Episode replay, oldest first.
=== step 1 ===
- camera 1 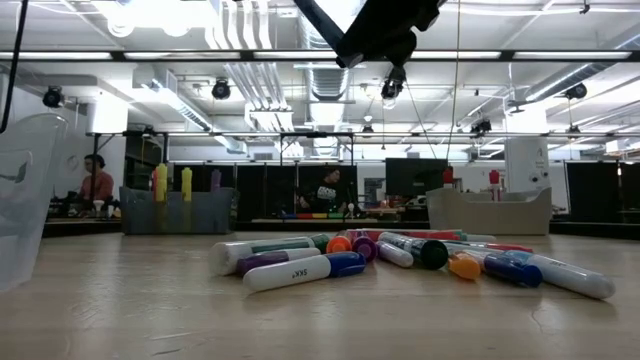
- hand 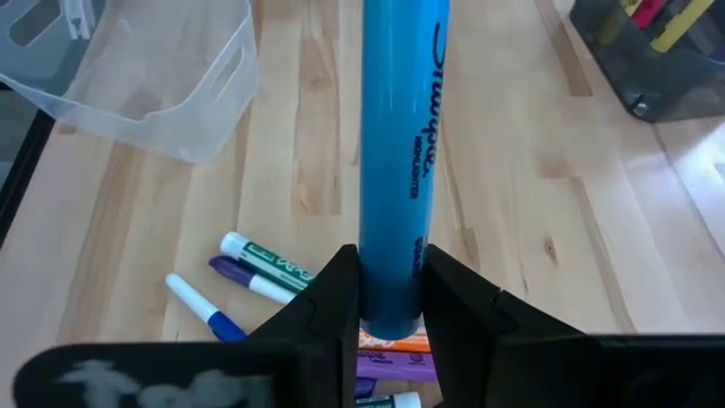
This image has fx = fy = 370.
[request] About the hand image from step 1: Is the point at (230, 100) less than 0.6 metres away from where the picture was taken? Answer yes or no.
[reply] yes
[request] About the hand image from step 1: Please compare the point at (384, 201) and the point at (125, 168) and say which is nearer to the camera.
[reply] the point at (384, 201)
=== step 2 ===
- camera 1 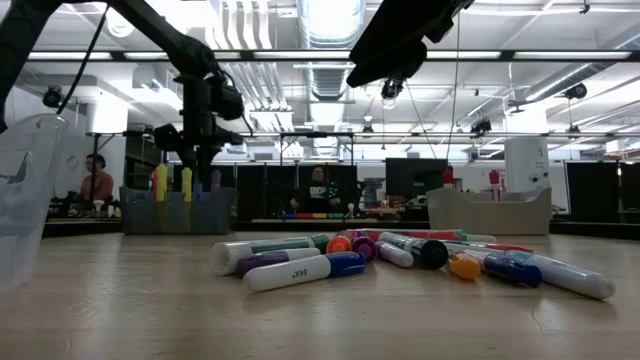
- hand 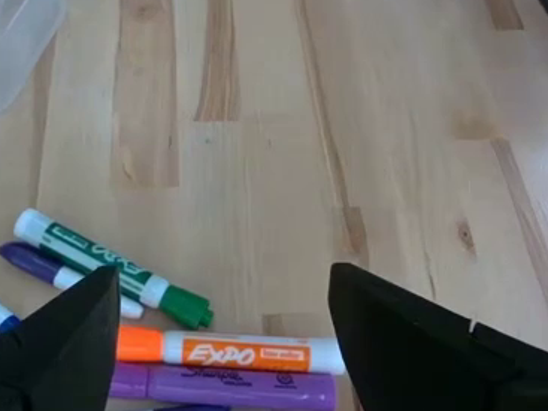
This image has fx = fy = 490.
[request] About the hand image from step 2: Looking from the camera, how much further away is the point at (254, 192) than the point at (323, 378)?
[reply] 0.054 metres
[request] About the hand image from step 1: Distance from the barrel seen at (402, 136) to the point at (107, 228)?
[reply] 0.317 metres
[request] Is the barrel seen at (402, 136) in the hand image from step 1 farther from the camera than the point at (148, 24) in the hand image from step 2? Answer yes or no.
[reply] no
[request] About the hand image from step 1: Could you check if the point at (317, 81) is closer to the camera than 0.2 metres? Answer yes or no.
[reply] no
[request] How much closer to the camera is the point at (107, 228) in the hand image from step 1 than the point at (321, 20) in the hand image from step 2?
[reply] 0.073 metres
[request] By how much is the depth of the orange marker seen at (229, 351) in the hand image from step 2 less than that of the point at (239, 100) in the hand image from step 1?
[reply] 0.102 metres
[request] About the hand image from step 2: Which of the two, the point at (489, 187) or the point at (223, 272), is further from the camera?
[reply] the point at (489, 187)
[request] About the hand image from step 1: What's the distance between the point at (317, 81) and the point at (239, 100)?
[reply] 0.083 metres
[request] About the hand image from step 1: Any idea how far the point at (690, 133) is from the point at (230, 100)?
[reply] 0.442 metres
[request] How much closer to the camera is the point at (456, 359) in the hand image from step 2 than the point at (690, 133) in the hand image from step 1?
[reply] 0.289 metres
